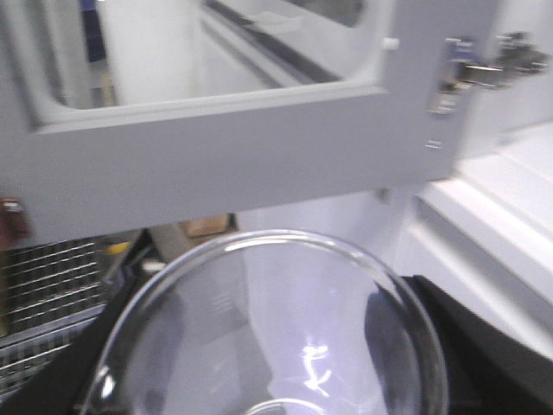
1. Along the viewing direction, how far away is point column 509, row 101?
approx. 14.9 in
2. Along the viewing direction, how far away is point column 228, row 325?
approx. 4.4 in
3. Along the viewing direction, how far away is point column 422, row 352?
approx. 3.5 in
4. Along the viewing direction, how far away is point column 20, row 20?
approx. 9.9 in
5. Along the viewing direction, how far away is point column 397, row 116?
approx. 13.4 in
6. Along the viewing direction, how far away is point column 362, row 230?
approx. 22.1 in
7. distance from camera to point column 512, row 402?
approx. 2.7 in
